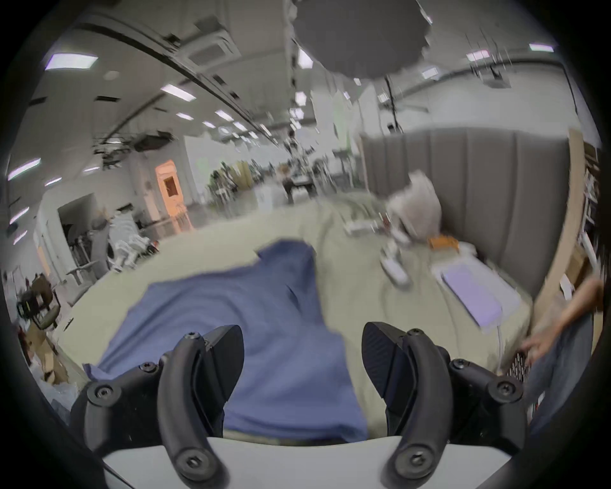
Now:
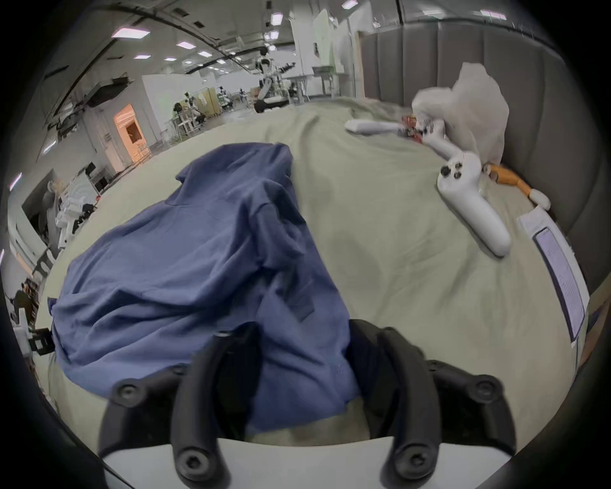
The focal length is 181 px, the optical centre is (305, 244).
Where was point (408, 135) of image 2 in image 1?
[380, 231]
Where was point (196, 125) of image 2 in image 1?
[232, 195]
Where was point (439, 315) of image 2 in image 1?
[361, 303]
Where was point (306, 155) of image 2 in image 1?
[322, 249]
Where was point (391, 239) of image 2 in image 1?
[349, 283]
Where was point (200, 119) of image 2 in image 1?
[234, 189]
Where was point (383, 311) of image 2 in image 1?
[341, 301]
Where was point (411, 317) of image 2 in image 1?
[350, 303]
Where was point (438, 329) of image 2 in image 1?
[360, 307]
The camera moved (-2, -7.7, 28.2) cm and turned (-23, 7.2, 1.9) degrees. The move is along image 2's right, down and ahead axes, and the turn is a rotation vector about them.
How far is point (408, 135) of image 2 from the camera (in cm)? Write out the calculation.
In image 1: (380, 231)
Lens distortion: too large to triangulate
Depth ≈ 28.3 cm
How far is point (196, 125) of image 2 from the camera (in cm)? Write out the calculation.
In image 1: (232, 195)
Lens distortion: too large to triangulate
Depth ≈ 410.5 cm
